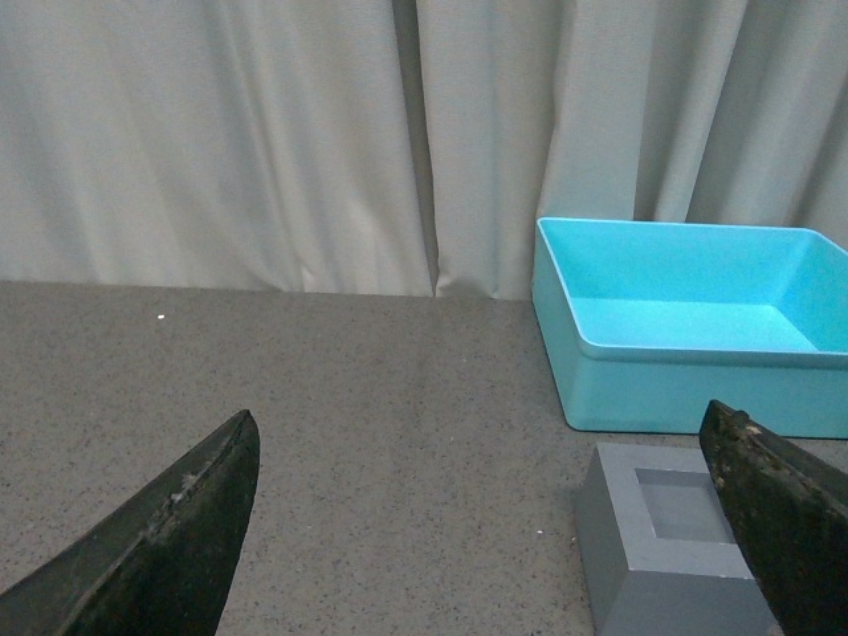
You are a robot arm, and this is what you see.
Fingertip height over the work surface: 265 mm
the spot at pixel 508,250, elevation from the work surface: 65 mm
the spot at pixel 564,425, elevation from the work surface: 0 mm
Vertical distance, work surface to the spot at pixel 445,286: 22 mm
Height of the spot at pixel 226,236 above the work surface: 76 mm
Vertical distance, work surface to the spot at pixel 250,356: 0 mm
